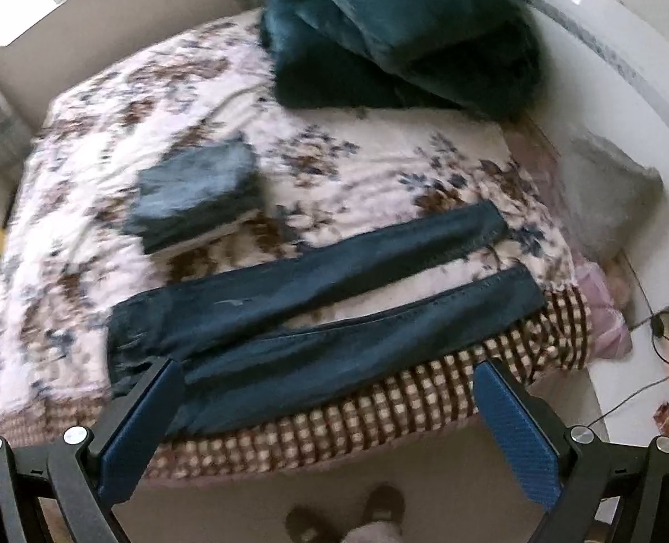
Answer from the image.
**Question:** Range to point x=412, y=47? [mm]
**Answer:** approx. 746 mm

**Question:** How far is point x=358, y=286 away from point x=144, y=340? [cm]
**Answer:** approx. 53.4 cm

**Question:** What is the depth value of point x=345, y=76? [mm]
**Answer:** approx. 941 mm

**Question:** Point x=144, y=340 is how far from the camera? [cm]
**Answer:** approx. 73.8 cm

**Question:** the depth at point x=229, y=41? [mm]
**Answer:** approx. 1329 mm

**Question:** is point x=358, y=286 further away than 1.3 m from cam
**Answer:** no

